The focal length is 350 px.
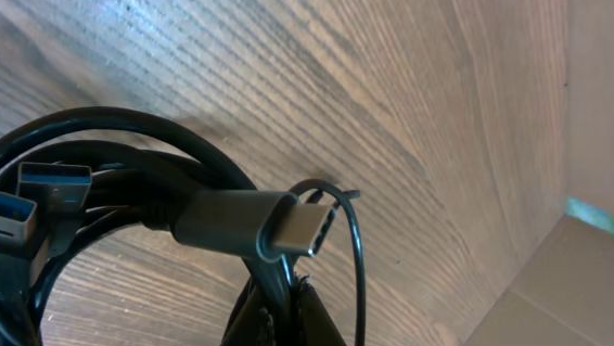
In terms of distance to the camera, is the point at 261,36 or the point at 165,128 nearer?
the point at 165,128

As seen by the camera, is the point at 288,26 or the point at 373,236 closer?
the point at 288,26

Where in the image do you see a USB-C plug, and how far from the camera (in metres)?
(296,228), 0.079 metres

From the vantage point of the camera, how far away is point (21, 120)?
0.498 ft

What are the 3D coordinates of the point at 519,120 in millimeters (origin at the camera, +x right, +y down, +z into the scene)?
(271, -67, 460)

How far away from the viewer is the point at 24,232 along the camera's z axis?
2.83 inches

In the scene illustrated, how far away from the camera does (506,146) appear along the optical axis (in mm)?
471

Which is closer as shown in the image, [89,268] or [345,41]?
[89,268]

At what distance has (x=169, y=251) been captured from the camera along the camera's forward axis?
22.8 centimetres

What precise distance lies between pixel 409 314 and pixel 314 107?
15.55 inches

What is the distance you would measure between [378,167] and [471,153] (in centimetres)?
16.2

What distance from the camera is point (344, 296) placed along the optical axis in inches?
15.22

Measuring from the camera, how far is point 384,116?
30.0 cm

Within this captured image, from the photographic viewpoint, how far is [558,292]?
2.441 ft

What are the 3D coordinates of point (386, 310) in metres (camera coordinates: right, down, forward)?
(0.105, 0.182, 0.468)

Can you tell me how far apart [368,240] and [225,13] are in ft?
0.854

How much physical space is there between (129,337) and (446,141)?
33.8 cm

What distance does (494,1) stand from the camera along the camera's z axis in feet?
1.061
